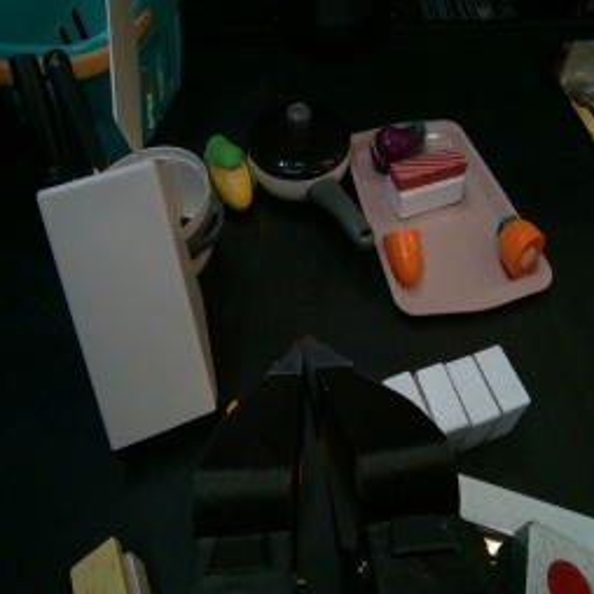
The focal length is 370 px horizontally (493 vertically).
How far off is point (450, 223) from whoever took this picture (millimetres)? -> Point (450, 223) sits about 371 millimetres away.
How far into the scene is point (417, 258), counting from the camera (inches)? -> Its depth is about 12.8 inches.
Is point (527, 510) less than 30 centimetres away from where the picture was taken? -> Yes.
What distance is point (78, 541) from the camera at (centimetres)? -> Point (78, 541) sits about 24.3 centimetres away.
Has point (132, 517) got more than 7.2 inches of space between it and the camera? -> Yes.
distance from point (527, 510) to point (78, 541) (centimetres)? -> About 28.3 centimetres, straight-line.
